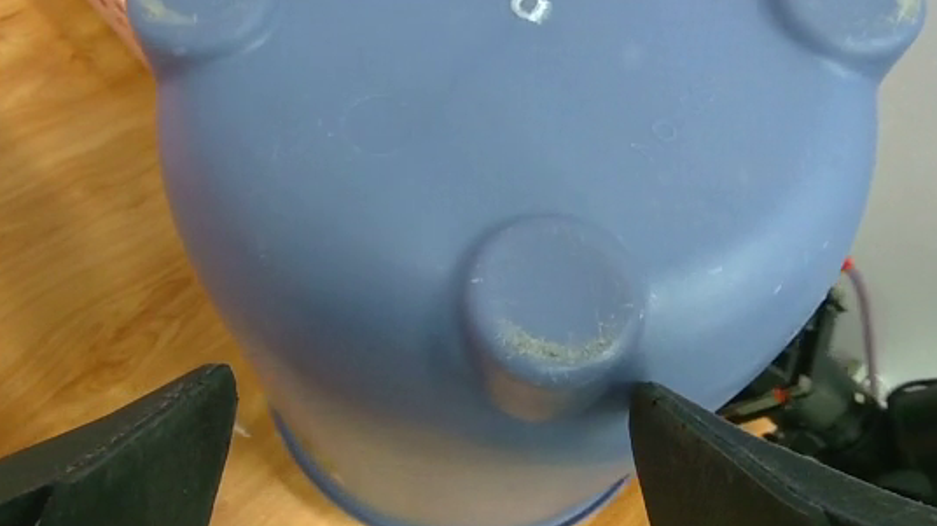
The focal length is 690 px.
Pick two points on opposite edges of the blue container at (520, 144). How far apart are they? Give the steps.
Real size ≈ 16.2 cm
Edge pixels: (175, 214), (860, 214)
Size in the image = 860 - 175 = 685 px
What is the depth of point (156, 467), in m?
0.11
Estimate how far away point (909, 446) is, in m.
0.40
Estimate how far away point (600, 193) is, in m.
0.14
